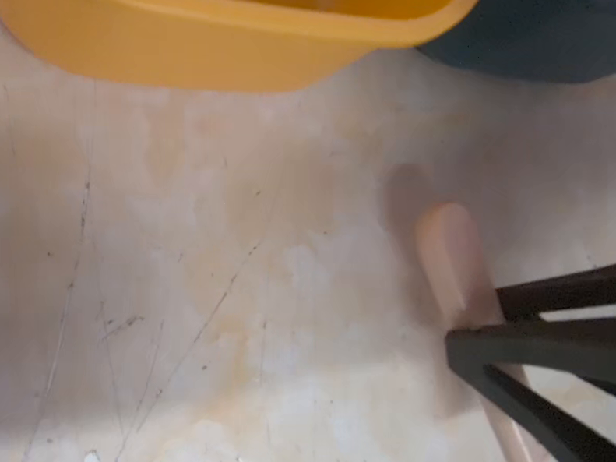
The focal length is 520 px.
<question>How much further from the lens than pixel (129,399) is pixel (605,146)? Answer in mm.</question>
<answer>Roughly 167 mm</answer>
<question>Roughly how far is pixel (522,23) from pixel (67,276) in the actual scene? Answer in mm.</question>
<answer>Roughly 184 mm</answer>
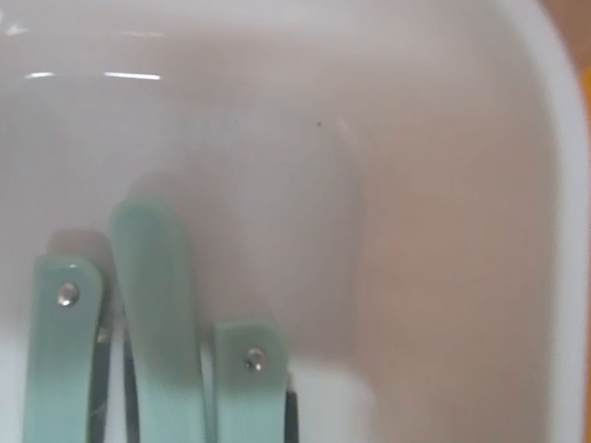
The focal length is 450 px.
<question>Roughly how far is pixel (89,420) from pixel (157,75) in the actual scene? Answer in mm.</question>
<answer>Roughly 98 mm</answer>
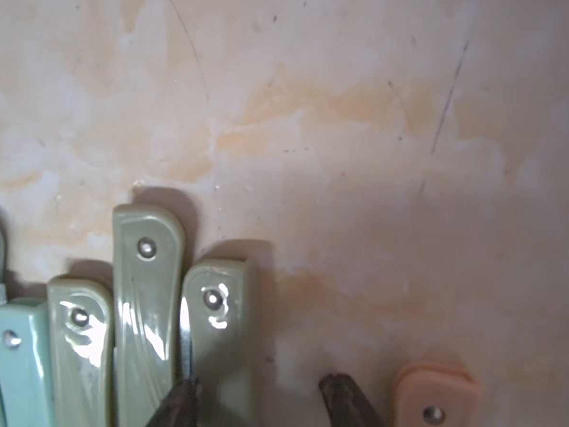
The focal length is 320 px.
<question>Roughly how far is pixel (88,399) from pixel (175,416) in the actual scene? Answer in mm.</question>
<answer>Roughly 44 mm</answer>
